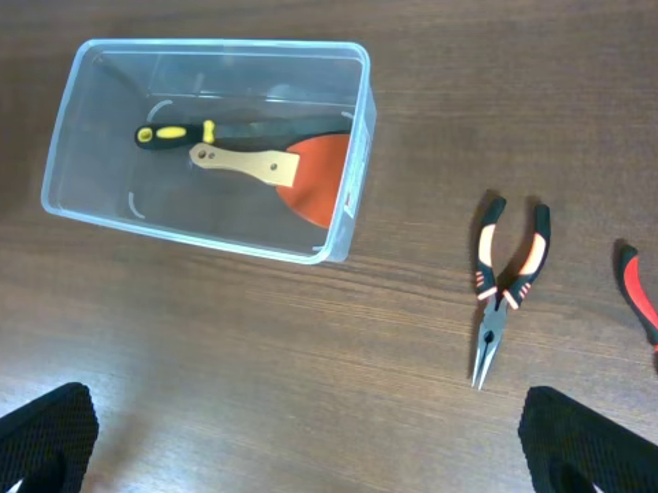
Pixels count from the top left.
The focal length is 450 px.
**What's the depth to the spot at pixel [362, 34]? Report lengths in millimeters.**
473 mm, roughly.

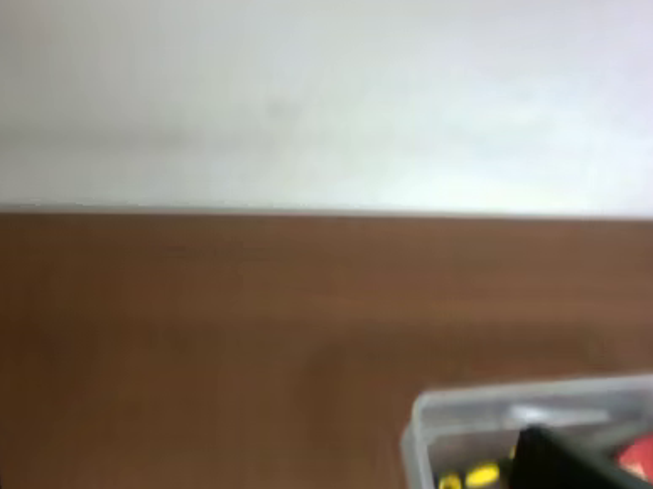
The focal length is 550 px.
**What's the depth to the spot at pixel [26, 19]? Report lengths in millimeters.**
458 mm, roughly.

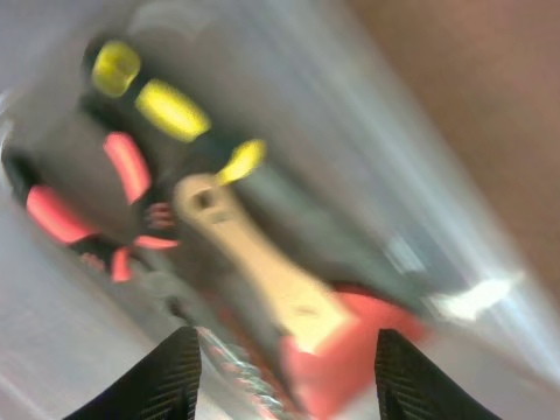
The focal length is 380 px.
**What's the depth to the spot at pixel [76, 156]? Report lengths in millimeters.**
222 mm, roughly.

